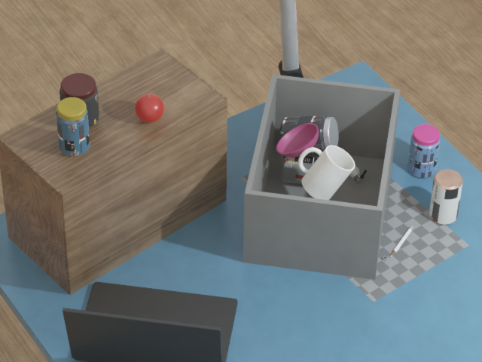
Q: width of the jar at (x=72, y=127)? Reply in plain English.
A: Maybe 0.2 feet.
Q: How far is the mug at (x=326, y=171) away from the bowl at (x=298, y=140)? Reply in plain English.
A: It comes to 0.5 feet.
Q: The mug at (x=326, y=171) — depth? Reply in plain English.
A: Looks like 12.4 feet.
Q: What's the physical length of the jar at (x=72, y=127)? Reply in plain English.
A: Probably 0.4 feet.
